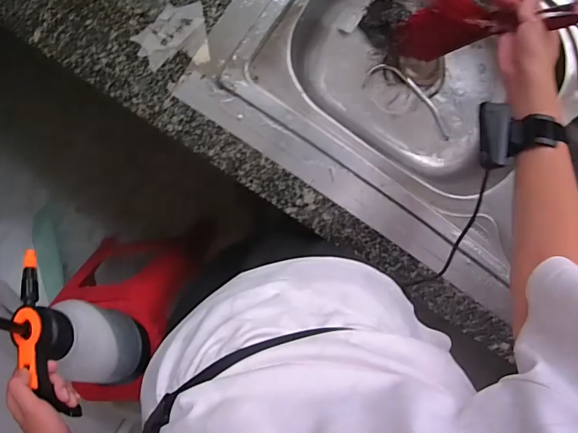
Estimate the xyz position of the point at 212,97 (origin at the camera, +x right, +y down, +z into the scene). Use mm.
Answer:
(-108, -168, 633)

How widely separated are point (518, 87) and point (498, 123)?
62 mm

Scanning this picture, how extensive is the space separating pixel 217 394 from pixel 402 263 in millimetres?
396

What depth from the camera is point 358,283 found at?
49.2cm

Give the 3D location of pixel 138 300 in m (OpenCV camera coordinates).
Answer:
(-0.369, 0.204, 1.081)

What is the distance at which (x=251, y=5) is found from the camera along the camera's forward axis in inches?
23.79

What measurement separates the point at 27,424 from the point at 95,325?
0.526 ft

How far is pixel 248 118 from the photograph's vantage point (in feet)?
2.090

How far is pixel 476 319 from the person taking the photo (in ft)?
2.200

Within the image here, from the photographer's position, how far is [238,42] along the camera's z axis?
2.023 ft

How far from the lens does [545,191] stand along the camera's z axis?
406 mm

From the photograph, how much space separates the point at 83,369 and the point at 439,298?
0.510m

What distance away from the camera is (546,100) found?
437mm

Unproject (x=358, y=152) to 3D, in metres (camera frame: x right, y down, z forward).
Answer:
(0.097, -0.089, 0.639)

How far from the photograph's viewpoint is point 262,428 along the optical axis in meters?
0.305

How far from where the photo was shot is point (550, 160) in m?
0.417

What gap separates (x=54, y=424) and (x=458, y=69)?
2.686 feet
